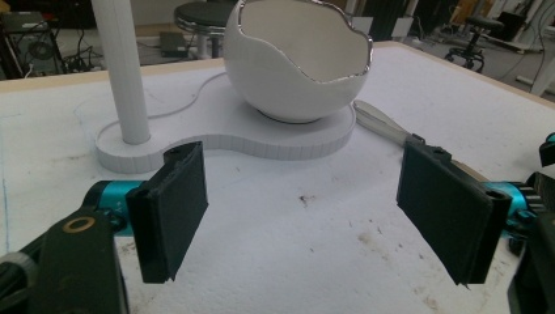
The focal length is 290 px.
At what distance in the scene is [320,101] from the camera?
233mm

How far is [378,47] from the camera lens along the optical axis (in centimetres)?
58.0

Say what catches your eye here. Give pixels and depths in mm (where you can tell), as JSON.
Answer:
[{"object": "upright white post", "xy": [122, 72], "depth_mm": 184}, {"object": "white eggshell-shaped bowl", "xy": [297, 59]}]

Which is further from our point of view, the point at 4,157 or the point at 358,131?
the point at 358,131

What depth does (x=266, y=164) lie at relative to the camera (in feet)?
0.788

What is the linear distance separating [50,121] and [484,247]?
0.307 meters

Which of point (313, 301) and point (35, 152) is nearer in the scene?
point (313, 301)

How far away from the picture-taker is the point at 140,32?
7.068ft

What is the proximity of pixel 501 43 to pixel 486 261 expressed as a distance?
4.453 meters

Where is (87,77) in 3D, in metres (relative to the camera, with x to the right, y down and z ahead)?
(-0.231, -0.096, 0.342)

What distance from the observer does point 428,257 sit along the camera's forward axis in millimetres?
190

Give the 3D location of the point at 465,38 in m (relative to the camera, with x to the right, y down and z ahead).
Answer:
(2.105, -1.331, 3.162)

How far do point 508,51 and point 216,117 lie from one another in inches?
169.98

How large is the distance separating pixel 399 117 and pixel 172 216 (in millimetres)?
331

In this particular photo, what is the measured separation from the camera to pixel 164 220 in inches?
2.82

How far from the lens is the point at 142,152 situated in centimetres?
21.1

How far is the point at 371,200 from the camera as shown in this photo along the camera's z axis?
0.737 feet

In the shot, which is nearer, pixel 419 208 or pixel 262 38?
pixel 419 208
